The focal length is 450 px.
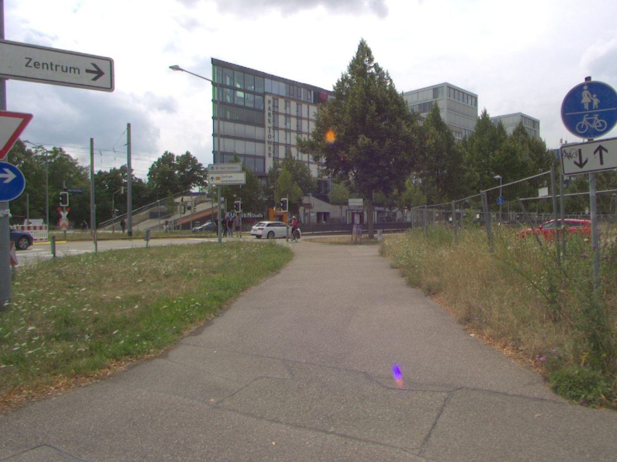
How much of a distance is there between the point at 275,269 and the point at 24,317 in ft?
24.4

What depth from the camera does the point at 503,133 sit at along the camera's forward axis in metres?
47.1

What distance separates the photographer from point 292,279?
1158 centimetres

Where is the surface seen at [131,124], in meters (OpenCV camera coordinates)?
(-13.85, -8.11, 36.87)

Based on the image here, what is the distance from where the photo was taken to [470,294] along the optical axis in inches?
238

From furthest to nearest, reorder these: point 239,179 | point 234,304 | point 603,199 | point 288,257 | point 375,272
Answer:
1. point 603,199
2. point 239,179
3. point 288,257
4. point 375,272
5. point 234,304

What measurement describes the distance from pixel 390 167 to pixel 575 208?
5120 centimetres

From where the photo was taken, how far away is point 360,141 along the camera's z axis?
34288 millimetres

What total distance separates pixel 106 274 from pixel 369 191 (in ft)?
83.7

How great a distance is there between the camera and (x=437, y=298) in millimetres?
7912

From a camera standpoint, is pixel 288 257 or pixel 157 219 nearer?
pixel 288 257

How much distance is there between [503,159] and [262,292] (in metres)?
41.8

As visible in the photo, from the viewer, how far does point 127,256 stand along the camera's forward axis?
17.3m

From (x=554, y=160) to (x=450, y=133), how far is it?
66.9 ft

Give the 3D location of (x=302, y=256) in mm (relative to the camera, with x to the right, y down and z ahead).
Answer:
(-207, 1042, 19346)

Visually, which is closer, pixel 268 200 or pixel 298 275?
pixel 298 275

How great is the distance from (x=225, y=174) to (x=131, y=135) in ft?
43.7

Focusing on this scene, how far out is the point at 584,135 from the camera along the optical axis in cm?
460

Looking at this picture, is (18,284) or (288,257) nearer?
(18,284)

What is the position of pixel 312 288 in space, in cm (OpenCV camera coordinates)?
(12, 122, 981)

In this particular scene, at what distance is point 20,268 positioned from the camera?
11199 mm

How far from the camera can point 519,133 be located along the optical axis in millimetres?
54041

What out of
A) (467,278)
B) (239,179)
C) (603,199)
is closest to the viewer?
(467,278)
